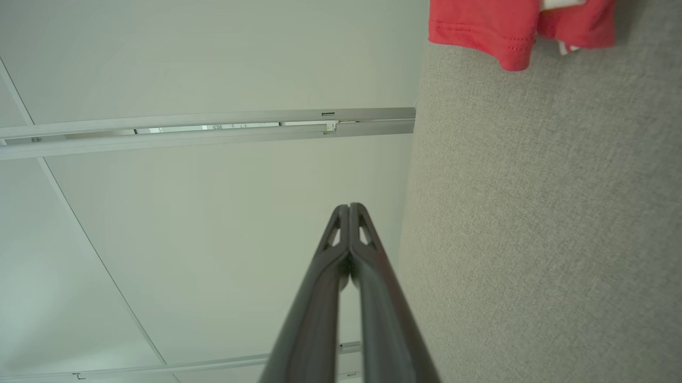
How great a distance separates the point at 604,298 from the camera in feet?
0.468

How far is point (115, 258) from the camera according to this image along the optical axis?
0.731 m

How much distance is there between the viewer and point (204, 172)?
655 millimetres

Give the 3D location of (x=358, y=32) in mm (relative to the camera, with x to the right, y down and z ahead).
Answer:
(38, -348, 564)

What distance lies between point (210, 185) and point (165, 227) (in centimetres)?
18.9

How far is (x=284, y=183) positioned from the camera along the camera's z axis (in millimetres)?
697

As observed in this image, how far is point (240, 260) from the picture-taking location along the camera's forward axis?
792 mm

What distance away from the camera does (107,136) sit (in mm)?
586

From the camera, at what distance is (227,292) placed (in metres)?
0.840

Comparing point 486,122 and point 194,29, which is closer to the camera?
point 486,122

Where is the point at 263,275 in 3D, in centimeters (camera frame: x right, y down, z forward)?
(-24.6, 27.0, 83.0)

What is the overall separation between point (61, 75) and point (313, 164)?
574mm

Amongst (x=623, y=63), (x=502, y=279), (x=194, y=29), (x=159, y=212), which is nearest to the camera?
(x=623, y=63)

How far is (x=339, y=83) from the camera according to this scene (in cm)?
60.8

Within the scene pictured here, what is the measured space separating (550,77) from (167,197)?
0.781m

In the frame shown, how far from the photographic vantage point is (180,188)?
66.5 centimetres

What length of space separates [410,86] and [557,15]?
1.729 feet

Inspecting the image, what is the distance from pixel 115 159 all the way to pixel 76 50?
240 millimetres

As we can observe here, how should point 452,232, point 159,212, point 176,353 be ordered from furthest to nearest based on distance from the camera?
point 176,353, point 159,212, point 452,232

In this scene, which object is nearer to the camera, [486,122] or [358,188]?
[486,122]

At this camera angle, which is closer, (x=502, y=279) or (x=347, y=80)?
(x=502, y=279)

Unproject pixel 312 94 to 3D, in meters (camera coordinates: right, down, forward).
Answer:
(-0.066, -0.227, 0.610)

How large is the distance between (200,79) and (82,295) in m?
0.788
